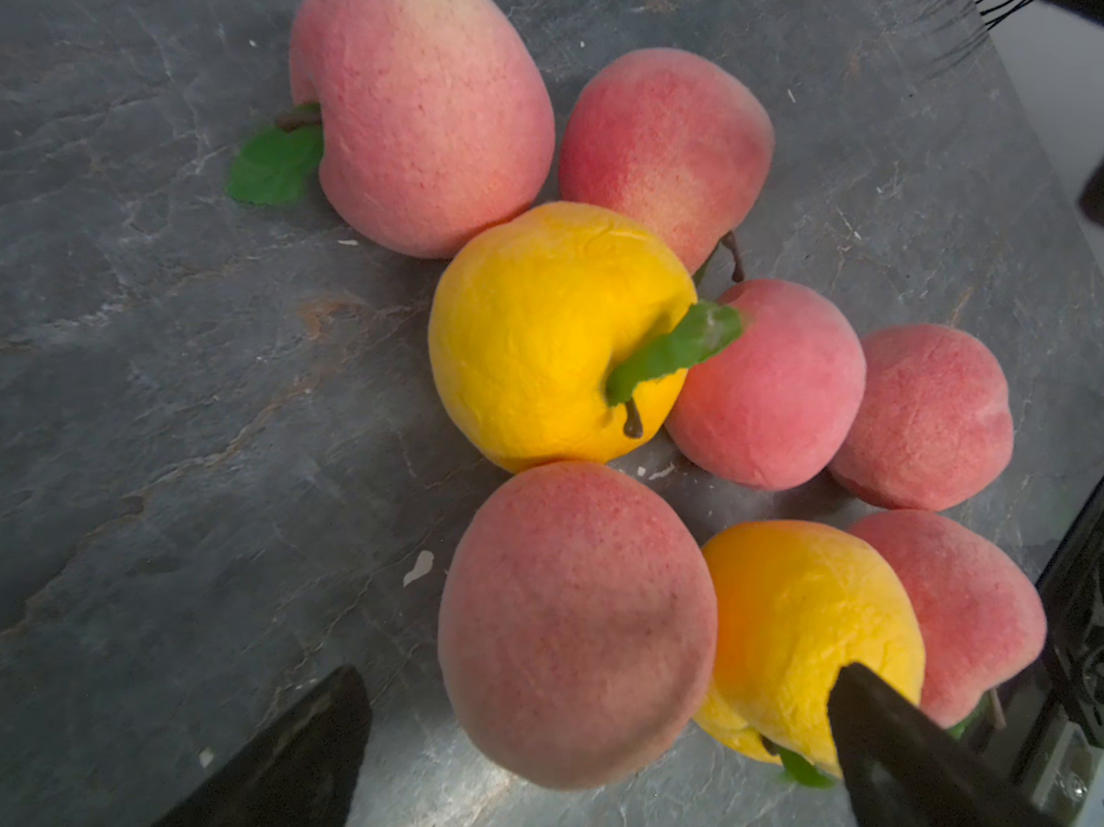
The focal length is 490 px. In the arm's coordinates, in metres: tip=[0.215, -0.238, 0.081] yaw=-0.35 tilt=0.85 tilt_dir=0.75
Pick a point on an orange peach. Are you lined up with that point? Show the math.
Orange peach: pixel (667, 136)
Spot straight below the gripper: (584, 678)
Gap right in the image ≈ 0.029 m
Gap up in the image ≈ 0.138 m
Image right, in the arm's axes = (cos(yaw), sin(yaw)) = (cos(-0.35), sin(-0.35)) = (0.939, -0.343)
Image up, in the arm's axes = (-sin(yaw), cos(yaw)) = (0.343, 0.939)
Move = gap right × image right + gap up × image up = 0.029 × (0.939, -0.343) + 0.138 × (0.343, 0.939) = (0.075, 0.120) m
New position = tip + move = (0.215, -0.238) + (0.075, 0.120) = (0.290, -0.118) m
Length of the move = √(0.075² + 0.120²) = 0.142 m
Lined up (within 0.02 m)? 0.142 ≥ 0.02, so no
